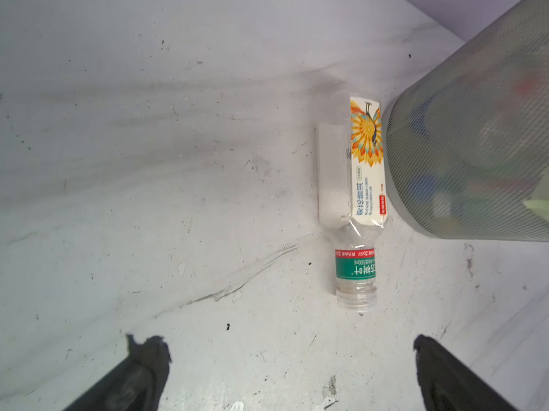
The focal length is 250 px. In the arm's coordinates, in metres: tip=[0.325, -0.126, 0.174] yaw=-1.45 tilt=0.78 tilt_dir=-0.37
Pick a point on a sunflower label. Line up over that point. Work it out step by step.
Sunflower label: pixel (365, 114)
Where the gripper would land: (225, 298)
Error right in the picture ≈ 0.112 m
Error up in the picture ≈ 0.164 m
Picture right, in the arm's axes = (cos(yaw), sin(yaw)) = (cos(-1.45), sin(-1.45)) = (0.121, -0.993)
Picture up, in the arm's axes = (-sin(yaw), cos(yaw)) = (0.993, 0.121)
Move = error right * picture right + error up * picture up = 0.112 * (0.121, -0.993) + 0.164 * (0.993, 0.121) = (0.176, -0.091) m
New position = tip + move = (0.325, -0.126) + (0.176, -0.091) = (0.501, -0.217) m
Distance to move = sqrt(0.176^2 + (-0.091)^2) = 0.198 m
Lined up already (within 0.02 m)? 0.198 >= 0.02, so no
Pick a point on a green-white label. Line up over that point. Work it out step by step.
Green-white label: pixel (353, 263)
Where the gripper would land: (225, 298)
Error right in the picture ≈ 0.113 m
Error up in the picture ≈ 0.031 m
Picture right, in the arm's axes = (cos(yaw), sin(yaw)) = (cos(-1.45), sin(-1.45)) = (0.121, -0.993)
Picture up, in the arm's axes = (-sin(yaw), cos(yaw)) = (0.993, 0.121)
Move = error right * picture right + error up * picture up = 0.113 * (0.121, -0.993) + 0.031 * (0.993, 0.121) = (0.044, -0.108) m
New position = tip + move = (0.325, -0.126) + (0.044, -0.108) = (0.369, -0.234) m
Distance to move = sqrt(0.044^2 + (-0.108)^2) = 0.117 m
Lined up already (within 0.02 m)? 0.117 >= 0.02, so no
